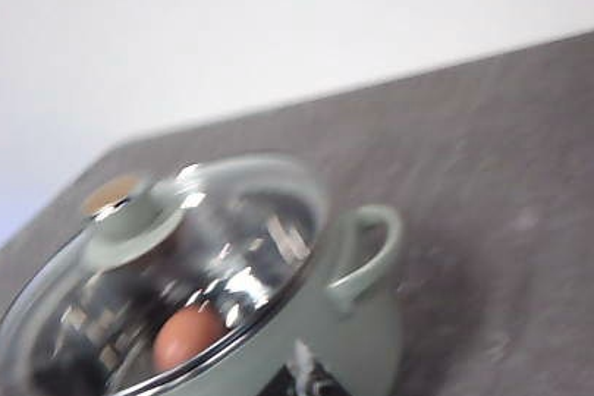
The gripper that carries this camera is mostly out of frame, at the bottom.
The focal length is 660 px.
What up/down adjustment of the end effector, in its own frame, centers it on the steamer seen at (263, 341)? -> Go 0.090 m down.
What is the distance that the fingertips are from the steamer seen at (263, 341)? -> The gap is 0.200 m.
